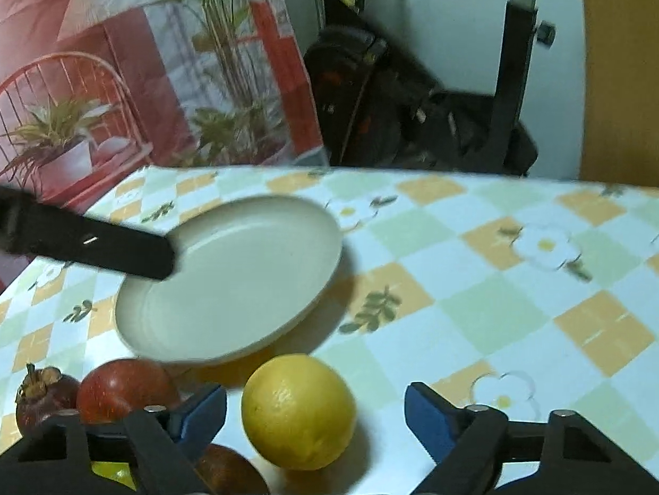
> For the log: distance between the plate located at (257, 261) and the yellow-green fruit located at (298, 407)? Give it in metres. Use a full sentence.
Measured point to point, the plate located at (257, 261) and the yellow-green fruit located at (298, 407) are 0.179 meters apart.
> Can you tell whether the yellow-green fruit located at (298, 407) is broader than 0.04 meters? (Y/N)
Y
> The plate and the yellow-green fruit located at (298, 407): which one is nearer to the camera? Use a full sentence.
In the comparison between the plate and the yellow-green fruit located at (298, 407), the closer to the camera is the yellow-green fruit.
